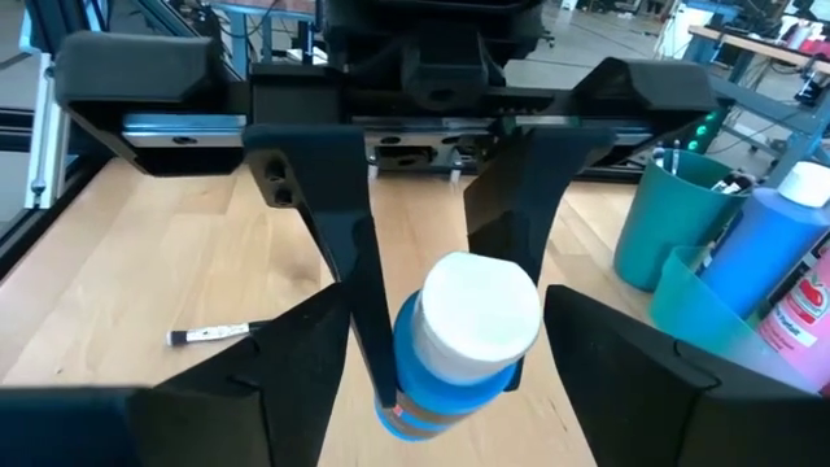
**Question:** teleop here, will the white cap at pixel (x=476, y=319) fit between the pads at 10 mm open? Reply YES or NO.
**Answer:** NO

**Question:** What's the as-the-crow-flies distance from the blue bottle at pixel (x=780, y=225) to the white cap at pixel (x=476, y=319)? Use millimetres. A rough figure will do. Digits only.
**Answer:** 316

